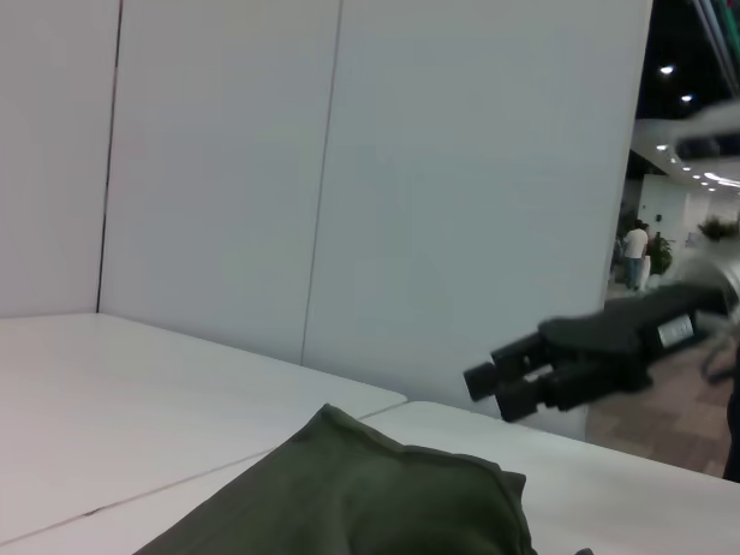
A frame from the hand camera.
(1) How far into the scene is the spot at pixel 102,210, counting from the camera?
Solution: ~117.9 cm
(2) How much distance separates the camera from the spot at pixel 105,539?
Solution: ~46.0 cm
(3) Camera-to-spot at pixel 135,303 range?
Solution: ~116.8 cm
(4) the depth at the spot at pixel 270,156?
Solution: ~103.9 cm
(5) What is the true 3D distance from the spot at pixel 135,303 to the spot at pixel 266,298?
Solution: ~25.2 cm
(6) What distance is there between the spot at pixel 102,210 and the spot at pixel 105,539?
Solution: ~81.3 cm
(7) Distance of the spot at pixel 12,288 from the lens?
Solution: ~106.9 cm
